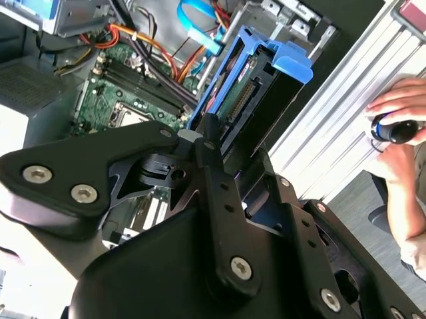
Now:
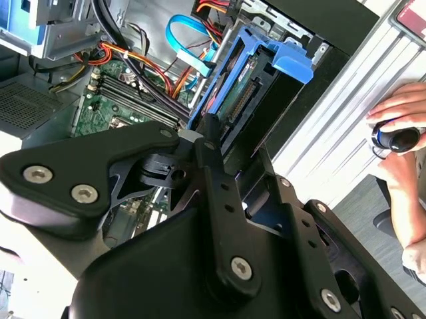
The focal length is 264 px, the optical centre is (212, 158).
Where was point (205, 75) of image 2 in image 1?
[215, 53]
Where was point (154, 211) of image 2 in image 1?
[154, 199]
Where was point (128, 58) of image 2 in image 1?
[136, 40]
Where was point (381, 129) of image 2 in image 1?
[380, 122]
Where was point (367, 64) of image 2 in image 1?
[368, 57]
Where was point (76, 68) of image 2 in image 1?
[82, 51]
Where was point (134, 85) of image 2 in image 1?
[139, 70]
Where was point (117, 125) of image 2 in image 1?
[120, 111]
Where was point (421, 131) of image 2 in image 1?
[420, 125]
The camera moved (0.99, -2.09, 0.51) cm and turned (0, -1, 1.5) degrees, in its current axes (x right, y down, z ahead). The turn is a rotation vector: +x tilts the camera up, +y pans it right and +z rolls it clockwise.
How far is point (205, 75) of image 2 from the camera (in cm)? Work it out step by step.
Match in image 1: (215, 53)
Lens distortion: small
Corrected for the turn = (215, 53) rotated by (0, 1, -1.5) degrees = (217, 53)
Disparity in y = 53 − 75 = -22 px
Pixels from centre = 53 − 158 = -105 px
Depth = (focal length × move down − pixels from centre × move ahead) ÷ disparity = (264 × (-2.09) − (-105) × 0.51) ÷ (-22) = (-551.76 − (-53.55)) ÷ (-22) = -498.21 ÷ (-22) = 22.6 cm
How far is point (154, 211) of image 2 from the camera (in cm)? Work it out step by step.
Match in image 1: (154, 199)
Lens distortion: small
Corrected for the turn = (154, 199) rotated by (0, 1, -1.5) degrees = (160, 200)
Disparity in y = 200 − 211 = -11 px
Pixels from centre = 200 − 158 = 42 px
Depth = (focal length × move down − pixels from centre × move ahead) ÷ disparity = (264 × (-2.09) − 42 × 0.51) ÷ (-11) = (-551.76 − 21.42) ÷ (-11) = -573.18 ÷ (-11) = 52.1 cm
